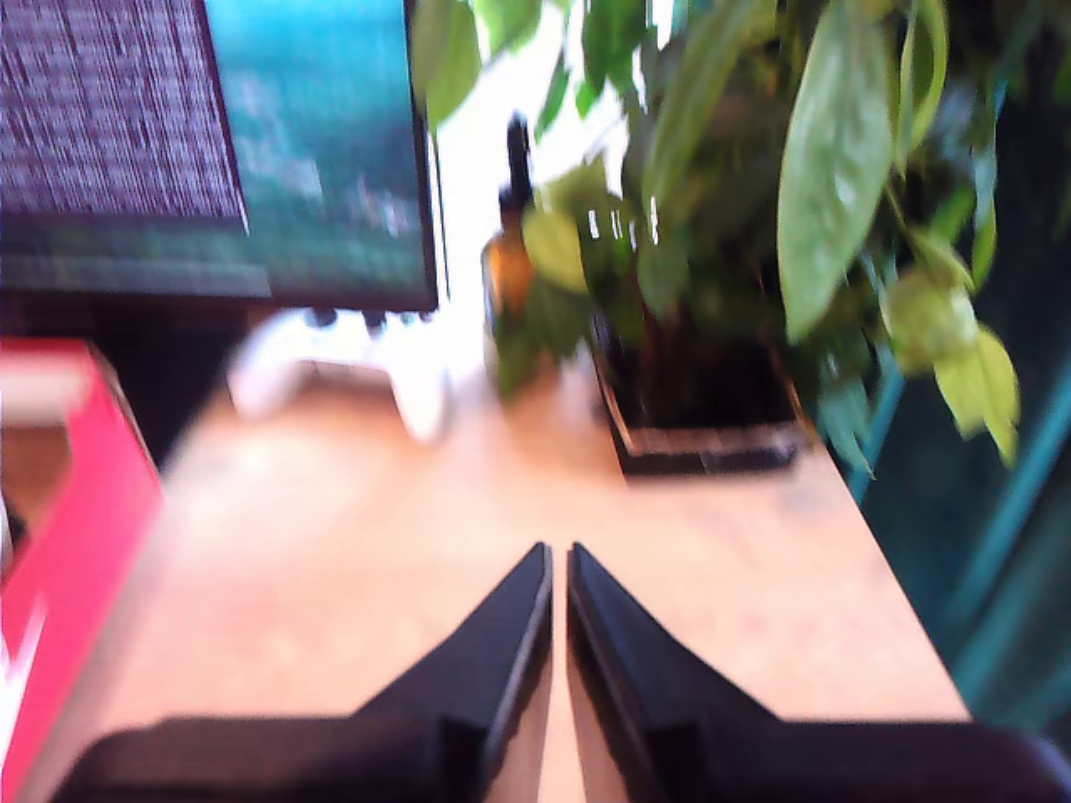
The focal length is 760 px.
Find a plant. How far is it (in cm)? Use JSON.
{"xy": [787, 201], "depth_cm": 31.0}
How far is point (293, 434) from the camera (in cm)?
54.7
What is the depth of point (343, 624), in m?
0.424
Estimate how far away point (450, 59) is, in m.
0.415
